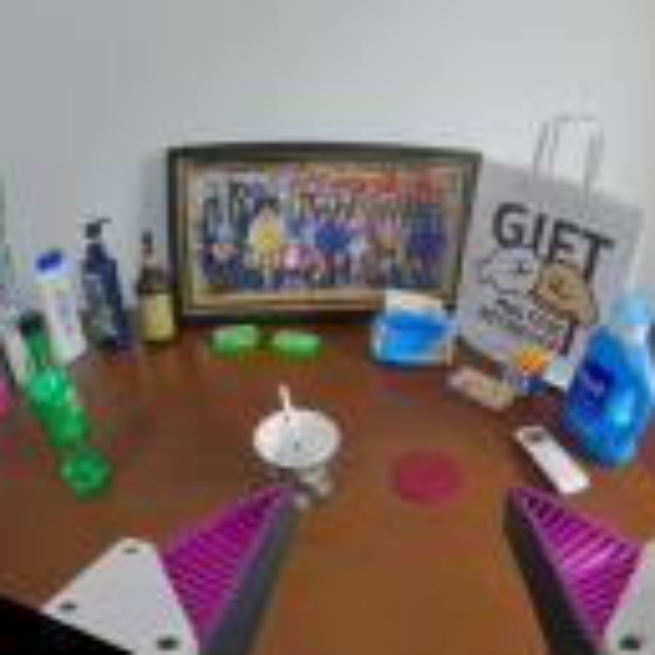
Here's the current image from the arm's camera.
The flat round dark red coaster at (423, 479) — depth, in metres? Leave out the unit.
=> 0.540
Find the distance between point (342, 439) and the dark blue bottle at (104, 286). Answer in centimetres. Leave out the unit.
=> 50.2
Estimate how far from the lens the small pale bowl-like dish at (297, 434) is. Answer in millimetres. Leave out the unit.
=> 527
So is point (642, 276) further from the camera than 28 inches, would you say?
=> Yes.
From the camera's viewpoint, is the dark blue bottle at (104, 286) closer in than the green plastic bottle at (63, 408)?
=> No.
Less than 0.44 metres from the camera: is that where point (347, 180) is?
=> No.
